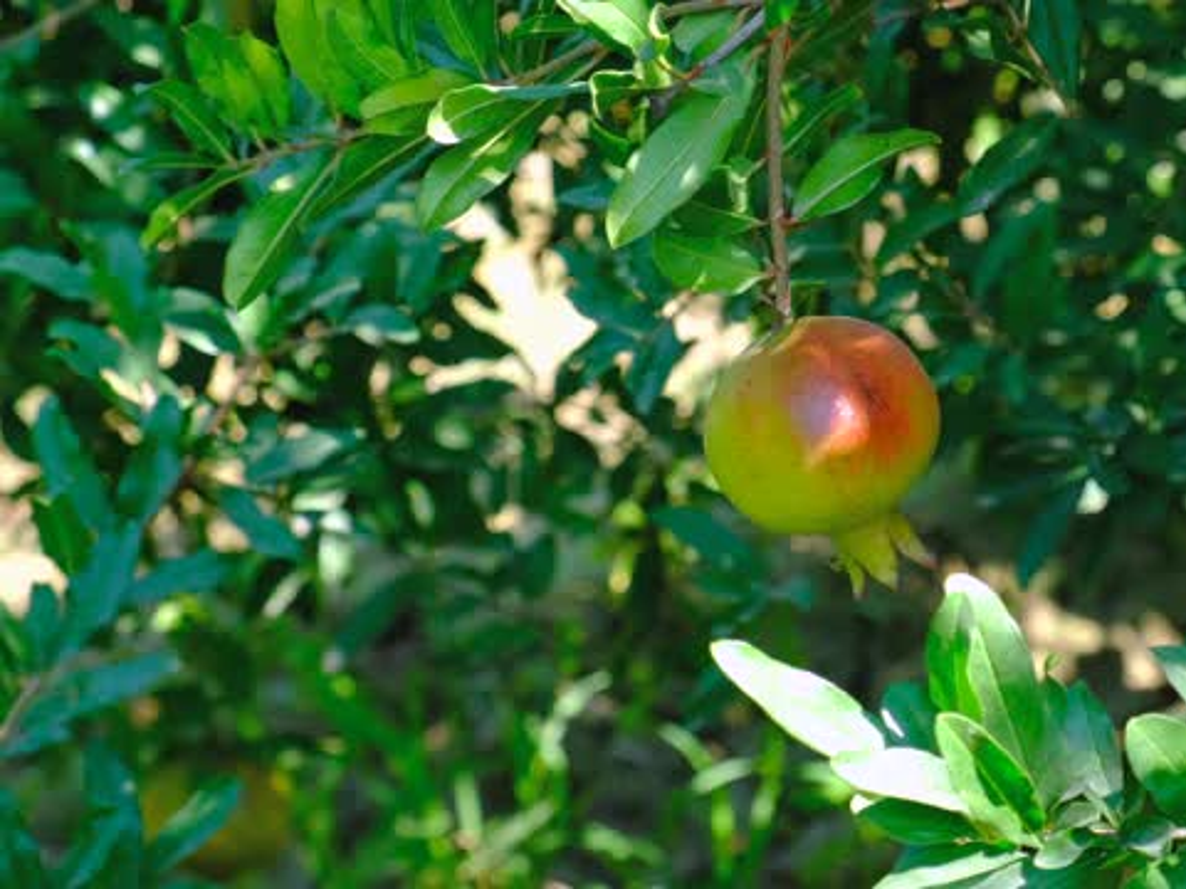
distance between the narrow pointed leaf at <799, 700> and the fruit stem at <777, 171> = 15.1 cm.
the surface at <846, 463> → the pomegranate at <826, 438> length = 1.0 cm.
the narrow pointed leaf at <799, 700> depth from viewpoint = 84.8 cm.
